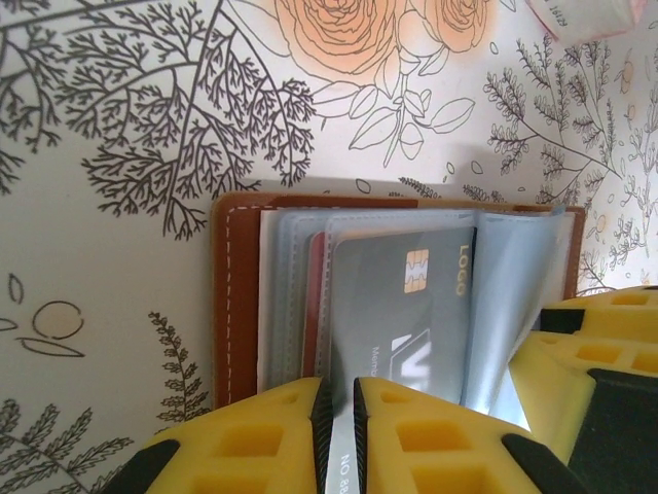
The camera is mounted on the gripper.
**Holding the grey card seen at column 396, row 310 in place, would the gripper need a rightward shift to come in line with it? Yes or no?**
yes

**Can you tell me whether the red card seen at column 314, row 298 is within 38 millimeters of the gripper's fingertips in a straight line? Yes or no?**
yes

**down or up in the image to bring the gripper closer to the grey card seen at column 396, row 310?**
up

